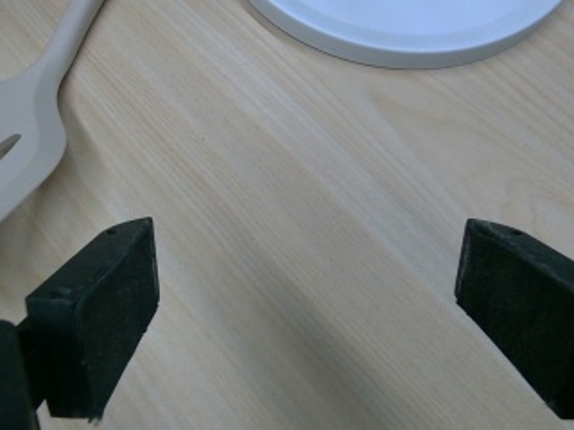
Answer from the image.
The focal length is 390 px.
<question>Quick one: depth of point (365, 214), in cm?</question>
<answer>Point (365, 214) lies at roughly 17.8 cm from the camera.</answer>
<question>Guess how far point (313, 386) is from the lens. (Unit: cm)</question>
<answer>In this image, the depth of point (313, 386) is roughly 15.6 cm.</answer>
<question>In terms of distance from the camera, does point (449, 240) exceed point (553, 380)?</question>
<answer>yes</answer>
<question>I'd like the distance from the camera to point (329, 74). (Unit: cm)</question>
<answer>The estimated depth of point (329, 74) from the camera is 19.9 cm.</answer>
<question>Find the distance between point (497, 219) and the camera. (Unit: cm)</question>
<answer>The distance from the camera to point (497, 219) is 18.0 cm.</answer>
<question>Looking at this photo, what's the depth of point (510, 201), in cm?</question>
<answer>In camera coordinates, point (510, 201) has a depth of 18.3 cm.</answer>
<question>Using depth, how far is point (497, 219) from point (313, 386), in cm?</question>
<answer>A straight line from point (497, 219) to point (313, 386) would be 11.1 cm long.</answer>
